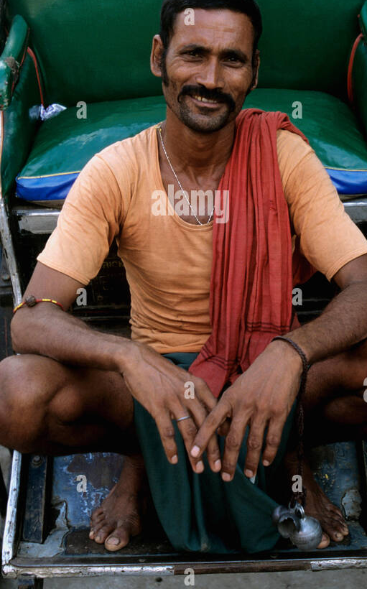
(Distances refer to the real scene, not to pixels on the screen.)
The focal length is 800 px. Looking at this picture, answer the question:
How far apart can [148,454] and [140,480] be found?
0.81 feet

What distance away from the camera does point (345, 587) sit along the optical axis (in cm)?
260

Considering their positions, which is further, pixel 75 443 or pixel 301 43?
pixel 301 43

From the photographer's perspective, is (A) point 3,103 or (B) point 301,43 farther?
(B) point 301,43

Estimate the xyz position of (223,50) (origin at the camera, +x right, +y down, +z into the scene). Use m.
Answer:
(0.10, -0.61, 1.98)

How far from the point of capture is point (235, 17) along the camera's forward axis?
198 cm

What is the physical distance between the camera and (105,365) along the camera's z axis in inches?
73.0

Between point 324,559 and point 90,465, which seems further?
point 90,465

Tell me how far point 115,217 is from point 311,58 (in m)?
1.16

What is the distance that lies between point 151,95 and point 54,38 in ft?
1.31

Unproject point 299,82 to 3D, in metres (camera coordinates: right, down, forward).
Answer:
(0.42, -0.77, 2.86)

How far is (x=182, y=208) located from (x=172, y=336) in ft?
1.13

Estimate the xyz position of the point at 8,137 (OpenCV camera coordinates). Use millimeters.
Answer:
(-506, -453, 2296)

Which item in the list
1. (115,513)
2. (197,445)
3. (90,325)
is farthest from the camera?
(90,325)

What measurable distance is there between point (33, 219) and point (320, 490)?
3.54ft

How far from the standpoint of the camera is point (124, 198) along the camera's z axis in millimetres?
2057

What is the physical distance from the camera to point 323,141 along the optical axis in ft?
7.60

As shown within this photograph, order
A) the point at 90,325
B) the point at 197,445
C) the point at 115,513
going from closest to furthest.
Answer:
the point at 197,445, the point at 115,513, the point at 90,325

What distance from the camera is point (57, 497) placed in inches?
88.3

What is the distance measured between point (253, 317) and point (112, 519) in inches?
24.8

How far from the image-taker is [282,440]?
1.93m

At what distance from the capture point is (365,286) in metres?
1.93

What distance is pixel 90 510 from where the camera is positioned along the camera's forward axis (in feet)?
7.24
